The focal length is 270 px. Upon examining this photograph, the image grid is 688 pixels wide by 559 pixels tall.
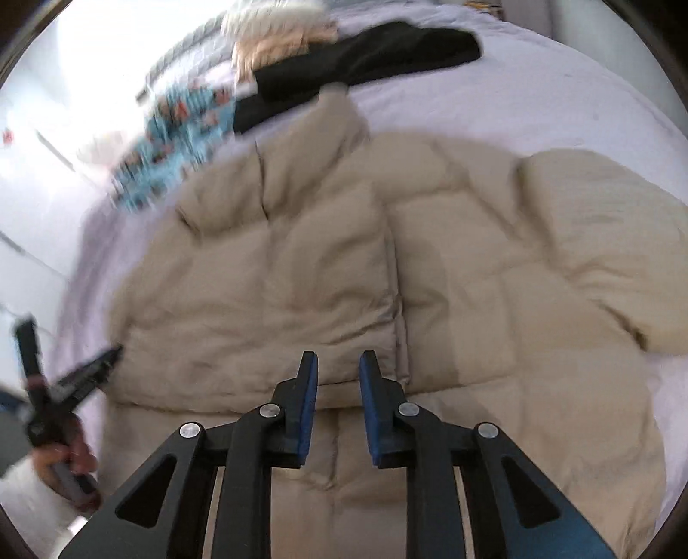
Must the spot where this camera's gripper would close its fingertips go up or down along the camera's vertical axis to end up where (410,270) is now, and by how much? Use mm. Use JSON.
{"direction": "up", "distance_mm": 50}

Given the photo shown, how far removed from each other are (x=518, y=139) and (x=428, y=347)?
20.1 centimetres

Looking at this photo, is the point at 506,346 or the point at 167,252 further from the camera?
the point at 167,252

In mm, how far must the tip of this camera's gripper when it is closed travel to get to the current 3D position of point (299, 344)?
31

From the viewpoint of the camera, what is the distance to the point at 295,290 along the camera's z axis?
0.16 meters

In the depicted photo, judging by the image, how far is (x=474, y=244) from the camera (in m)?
0.14

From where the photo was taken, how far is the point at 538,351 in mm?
96

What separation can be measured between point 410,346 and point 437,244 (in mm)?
63

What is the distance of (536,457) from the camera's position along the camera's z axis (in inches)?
2.88

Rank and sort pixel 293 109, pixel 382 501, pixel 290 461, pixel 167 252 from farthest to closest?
pixel 293 109 → pixel 167 252 → pixel 382 501 → pixel 290 461

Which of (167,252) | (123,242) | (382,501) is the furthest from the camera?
(123,242)

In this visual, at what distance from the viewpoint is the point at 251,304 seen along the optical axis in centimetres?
17.5

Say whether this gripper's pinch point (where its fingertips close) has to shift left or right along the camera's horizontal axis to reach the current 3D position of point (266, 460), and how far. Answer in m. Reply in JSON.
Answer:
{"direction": "left", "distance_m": 0.021}

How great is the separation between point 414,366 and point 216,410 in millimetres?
131

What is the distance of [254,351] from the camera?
160 mm

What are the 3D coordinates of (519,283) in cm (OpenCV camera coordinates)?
(9.5, -0.5, 11.5)

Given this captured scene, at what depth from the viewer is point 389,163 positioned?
0.602 feet

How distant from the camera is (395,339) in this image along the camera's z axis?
12.7cm

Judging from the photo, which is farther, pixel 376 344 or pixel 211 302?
pixel 211 302

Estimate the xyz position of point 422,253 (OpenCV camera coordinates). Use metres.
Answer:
(0.050, -0.023, 0.149)

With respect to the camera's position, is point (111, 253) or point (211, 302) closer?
point (211, 302)

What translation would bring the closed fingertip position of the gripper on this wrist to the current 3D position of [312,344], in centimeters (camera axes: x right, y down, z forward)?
(-1.5, -0.8, 1.6)

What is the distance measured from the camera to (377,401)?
84 mm

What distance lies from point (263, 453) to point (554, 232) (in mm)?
165

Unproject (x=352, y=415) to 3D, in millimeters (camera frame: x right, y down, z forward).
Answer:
(7, 61, 123)

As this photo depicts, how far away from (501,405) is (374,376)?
0.06 meters

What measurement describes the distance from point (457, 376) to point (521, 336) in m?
0.04
